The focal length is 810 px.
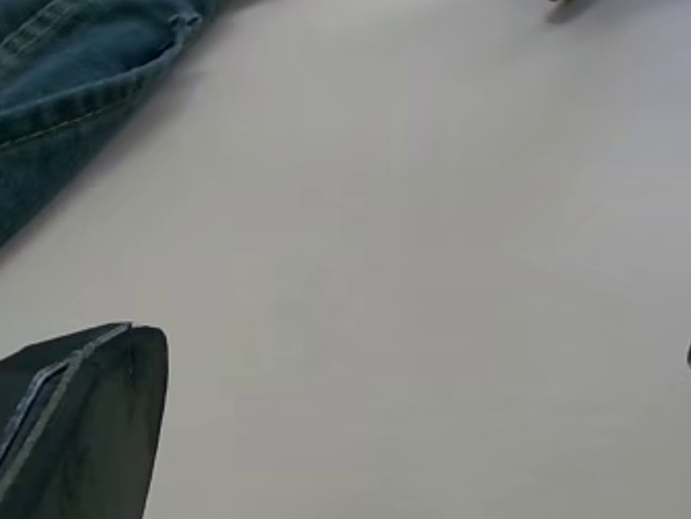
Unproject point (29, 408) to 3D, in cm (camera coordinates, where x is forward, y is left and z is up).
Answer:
(6.7, 2.7, -1.3)

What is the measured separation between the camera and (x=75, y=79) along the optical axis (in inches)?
10.76

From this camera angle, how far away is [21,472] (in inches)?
2.39

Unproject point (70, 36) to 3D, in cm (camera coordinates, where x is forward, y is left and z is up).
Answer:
(29.2, 9.6, 7.7)

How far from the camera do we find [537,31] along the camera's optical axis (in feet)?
0.955

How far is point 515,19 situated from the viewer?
0.296m

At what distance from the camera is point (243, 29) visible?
29.4cm

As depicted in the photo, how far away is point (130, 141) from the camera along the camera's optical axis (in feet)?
0.822

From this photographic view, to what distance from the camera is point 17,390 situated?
7.0 cm

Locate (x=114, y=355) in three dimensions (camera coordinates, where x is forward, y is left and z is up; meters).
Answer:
(0.080, 0.023, -0.010)

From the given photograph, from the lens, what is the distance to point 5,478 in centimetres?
6.0

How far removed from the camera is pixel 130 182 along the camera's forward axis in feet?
0.779
